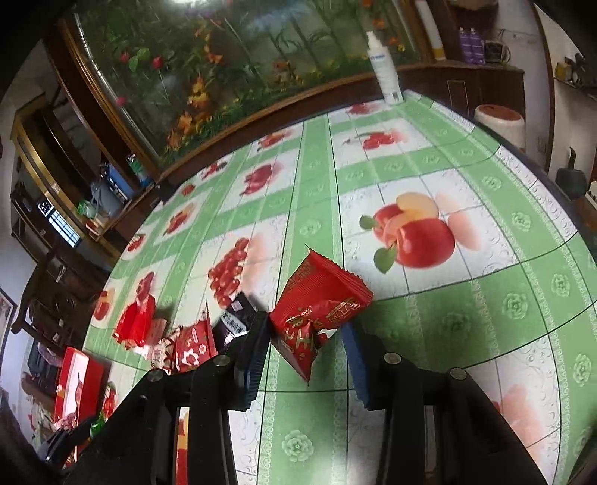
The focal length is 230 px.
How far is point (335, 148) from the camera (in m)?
0.333
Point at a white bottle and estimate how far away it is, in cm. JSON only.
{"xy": [390, 81], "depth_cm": 34.2}
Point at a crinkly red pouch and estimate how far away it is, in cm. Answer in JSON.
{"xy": [322, 295], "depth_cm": 10.9}
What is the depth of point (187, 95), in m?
0.934
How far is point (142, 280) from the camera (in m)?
0.343
